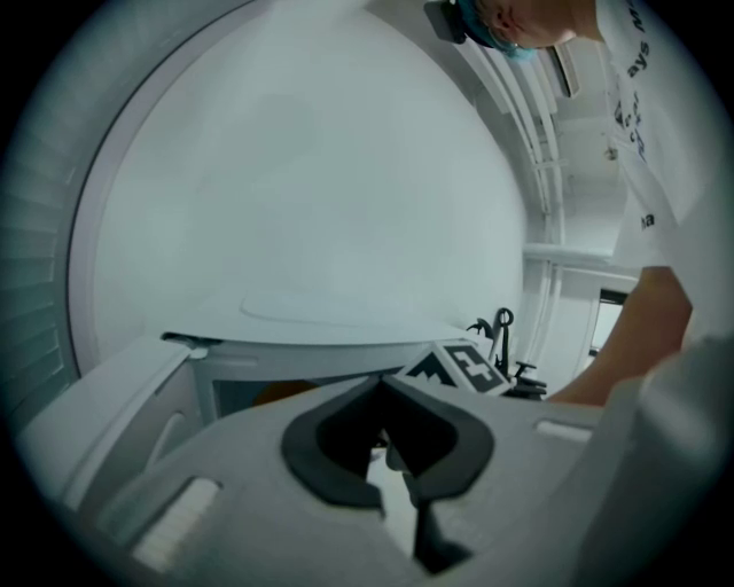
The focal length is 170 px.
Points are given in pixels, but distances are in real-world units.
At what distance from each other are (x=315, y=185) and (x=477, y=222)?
1011 mm

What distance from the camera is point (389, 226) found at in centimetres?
56.3

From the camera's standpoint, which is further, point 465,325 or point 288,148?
point 465,325

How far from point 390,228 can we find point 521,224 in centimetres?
235.3

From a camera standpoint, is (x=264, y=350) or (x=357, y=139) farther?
(x=357, y=139)

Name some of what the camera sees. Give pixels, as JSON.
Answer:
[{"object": "microwave door", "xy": [109, 407]}]

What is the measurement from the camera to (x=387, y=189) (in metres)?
0.533

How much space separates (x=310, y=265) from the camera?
0.432 m

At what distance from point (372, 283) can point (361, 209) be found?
0.236 m

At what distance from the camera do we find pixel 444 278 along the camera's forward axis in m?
0.804

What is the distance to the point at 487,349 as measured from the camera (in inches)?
11.67

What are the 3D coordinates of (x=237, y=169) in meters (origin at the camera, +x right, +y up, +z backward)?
(-0.300, 0.282, -0.284)

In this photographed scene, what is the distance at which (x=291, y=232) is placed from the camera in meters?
0.391

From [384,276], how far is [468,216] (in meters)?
0.713

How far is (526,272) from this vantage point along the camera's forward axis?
2.211 m

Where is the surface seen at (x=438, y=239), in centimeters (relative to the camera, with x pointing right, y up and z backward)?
(30.9, 24.5, -73.3)

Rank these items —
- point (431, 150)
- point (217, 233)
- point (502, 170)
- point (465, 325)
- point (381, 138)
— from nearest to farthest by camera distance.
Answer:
1. point (217, 233)
2. point (381, 138)
3. point (431, 150)
4. point (465, 325)
5. point (502, 170)

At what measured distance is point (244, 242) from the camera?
33.1 cm
